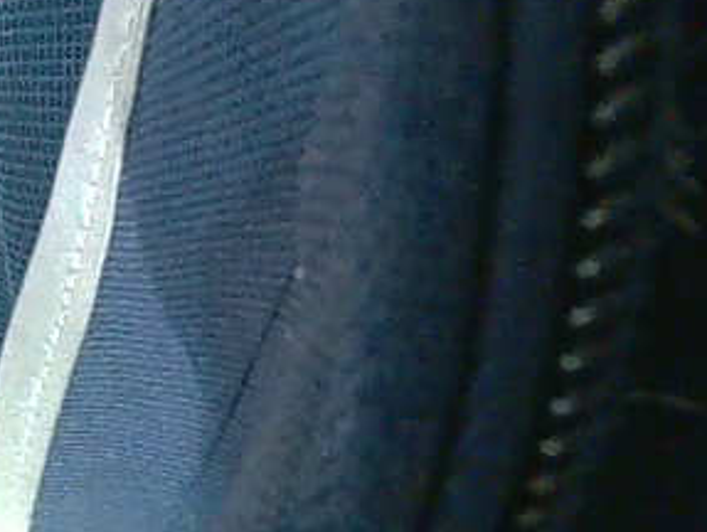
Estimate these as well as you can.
What distance is there between the surface at column 528, row 294 and the surface at column 557, row 112, in inches? Answer: 0.4
How far does the camera sit from the surface at column 474, row 181, in inches? Answer: 2.2
need distance the surface at column 474, row 181 to the surface at column 602, row 279
(Unit: inches) Answer: 0.4
